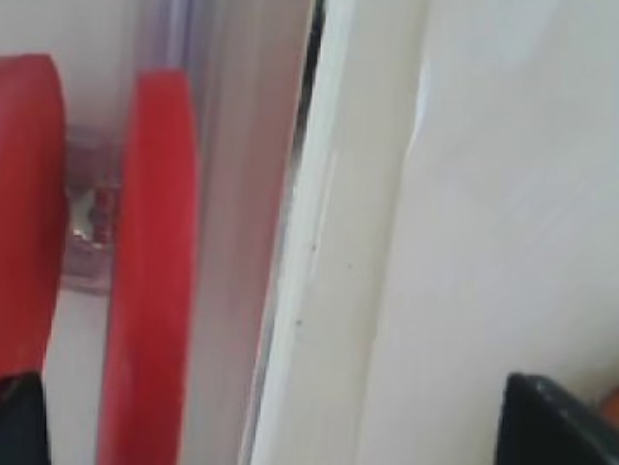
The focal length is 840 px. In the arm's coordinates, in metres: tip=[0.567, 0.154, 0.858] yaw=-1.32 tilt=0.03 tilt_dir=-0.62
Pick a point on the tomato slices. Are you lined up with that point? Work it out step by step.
Tomato slices: pixel (43, 304)
Where the gripper would land: (262, 223)
Error right in the image ≈ -0.044 m
Error up in the image ≈ -0.006 m
Image right, in the arm's axes = (cos(yaw), sin(yaw)) = (cos(-1.32), sin(-1.32)) = (0.248, -0.969)
Image up, in the arm's axes = (-sin(yaw), cos(yaw)) = (0.969, 0.248)
Move = error right × image right + error up × image up = -0.044 × (0.248, -0.969) + (-0.006) × (0.969, 0.248) = (-0.017, 0.041) m
New position = tip + move = (0.567, 0.154) + (-0.017, 0.041) = (0.550, 0.195) m
Distance to move = √((-0.017)² + 0.041²) = 0.044 m
Lined up (within 0.02 m)? 0.044 ≥ 0.02, so no
